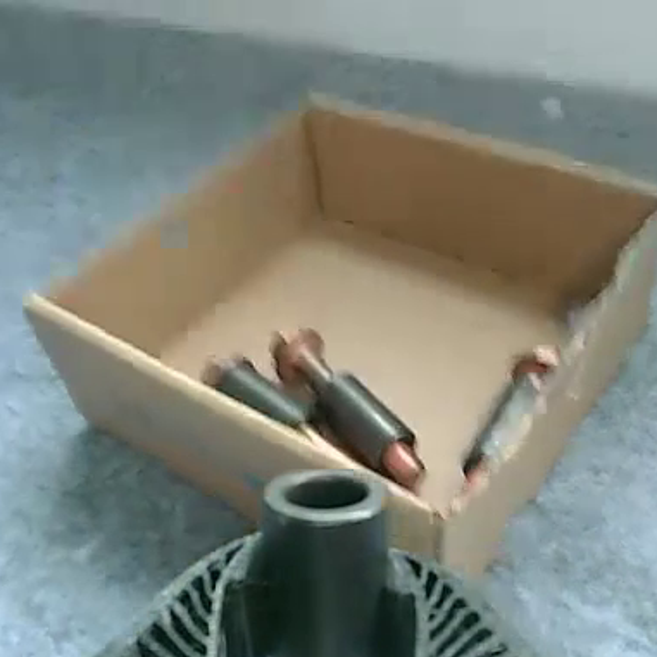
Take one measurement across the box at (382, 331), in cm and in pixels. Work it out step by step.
True size ≈ 17.6 cm
Edges: (92, 256), (603, 388)
Size in pixels = √((603 − 92)² + (388 − 256)²) = 528 px
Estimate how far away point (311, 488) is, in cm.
12.0
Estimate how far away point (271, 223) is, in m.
0.326
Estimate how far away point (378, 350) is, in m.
0.292
